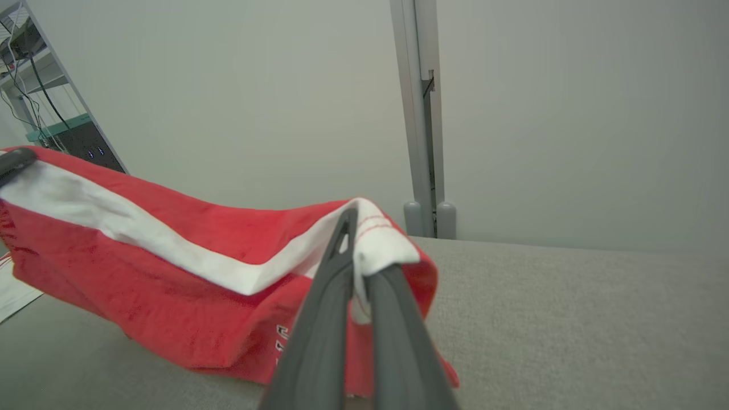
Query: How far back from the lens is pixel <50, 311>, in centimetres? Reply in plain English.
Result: Seen from the camera, pixel <50, 311> lies at a depth of 32.6 centimetres.
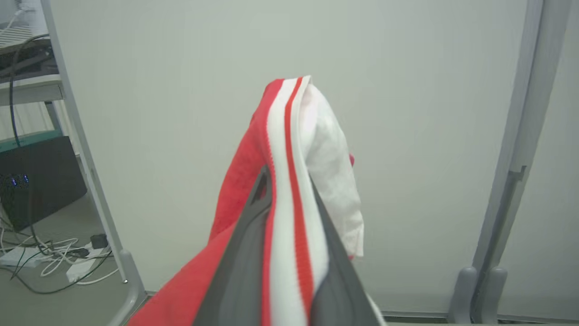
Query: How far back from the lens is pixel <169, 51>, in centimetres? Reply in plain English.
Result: Seen from the camera, pixel <169, 51> lies at a depth of 46.1 centimetres.
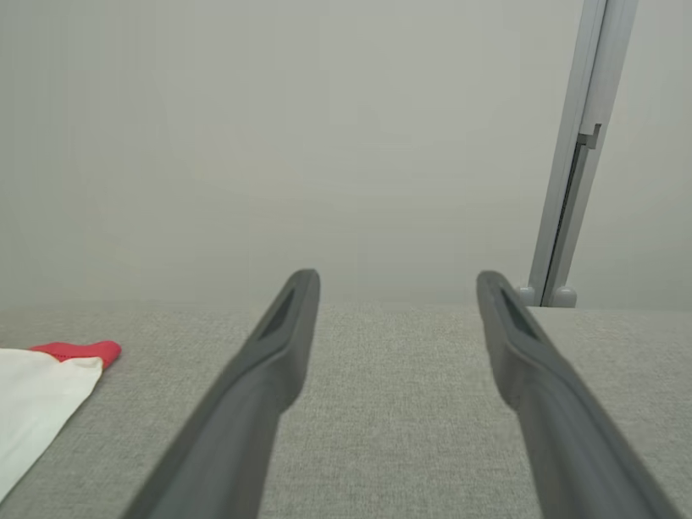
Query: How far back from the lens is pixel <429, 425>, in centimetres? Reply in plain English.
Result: Seen from the camera, pixel <429, 425> lies at a depth of 23.6 centimetres.
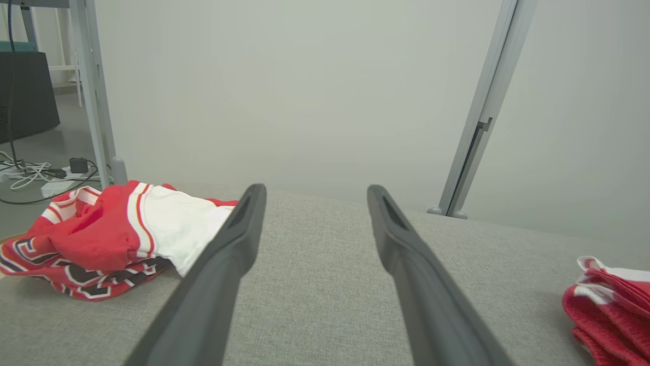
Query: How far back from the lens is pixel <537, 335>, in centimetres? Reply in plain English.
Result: Seen from the camera, pixel <537, 335> lies at a depth of 24.4 centimetres.
